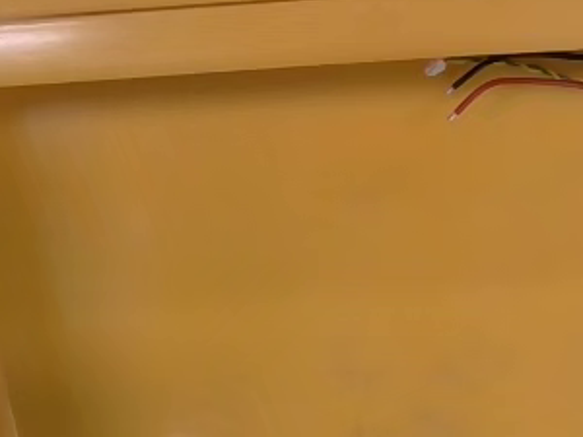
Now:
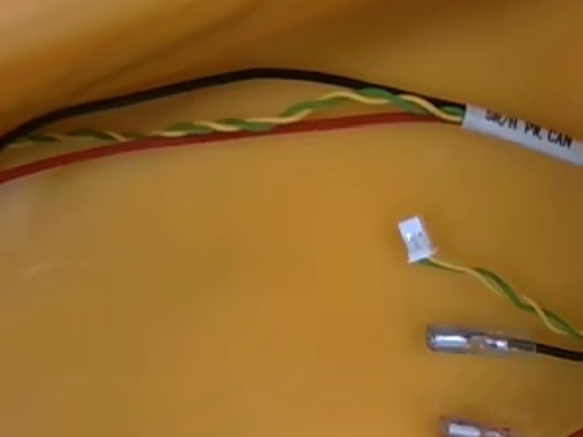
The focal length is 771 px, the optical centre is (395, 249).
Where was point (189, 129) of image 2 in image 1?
out of view
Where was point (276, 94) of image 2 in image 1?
out of view
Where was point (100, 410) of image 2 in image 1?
[480, 231]
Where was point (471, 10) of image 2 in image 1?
out of view
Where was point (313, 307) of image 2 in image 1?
out of view
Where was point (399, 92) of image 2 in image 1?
out of view
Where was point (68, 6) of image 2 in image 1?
out of view
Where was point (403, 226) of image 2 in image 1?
out of view
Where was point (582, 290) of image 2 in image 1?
out of view
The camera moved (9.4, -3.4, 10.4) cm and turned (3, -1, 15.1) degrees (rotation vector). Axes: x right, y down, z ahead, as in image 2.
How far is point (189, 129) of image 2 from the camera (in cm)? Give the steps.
Match in image 1: out of view, so can't triangulate
Depth by eye ≈ 14.3 cm
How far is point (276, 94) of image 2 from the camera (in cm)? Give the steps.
Match in image 1: out of view, so can't triangulate
Depth by eye ≈ 14.3 cm
